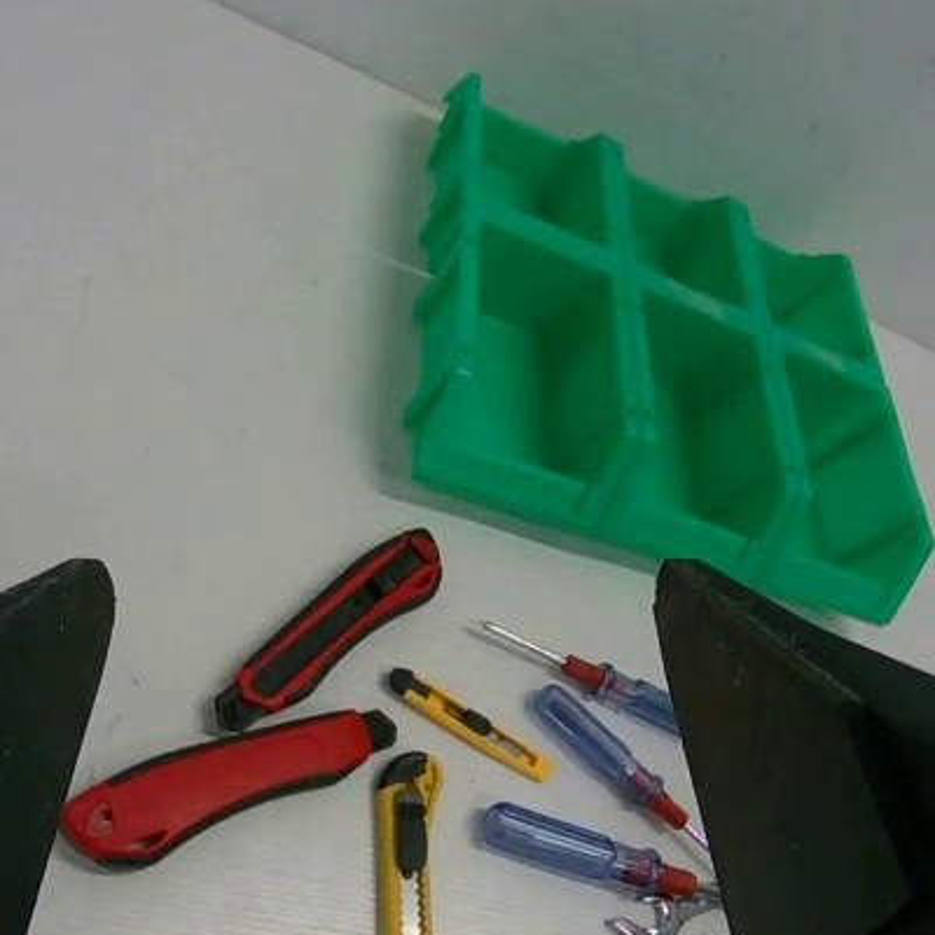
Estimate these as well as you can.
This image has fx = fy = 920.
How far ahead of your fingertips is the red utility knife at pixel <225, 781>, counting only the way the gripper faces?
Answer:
about 2.4 in
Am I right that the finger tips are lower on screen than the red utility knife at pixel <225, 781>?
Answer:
no
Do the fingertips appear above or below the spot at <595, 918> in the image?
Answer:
above
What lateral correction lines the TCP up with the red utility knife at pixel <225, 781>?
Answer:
left: 3.0 in
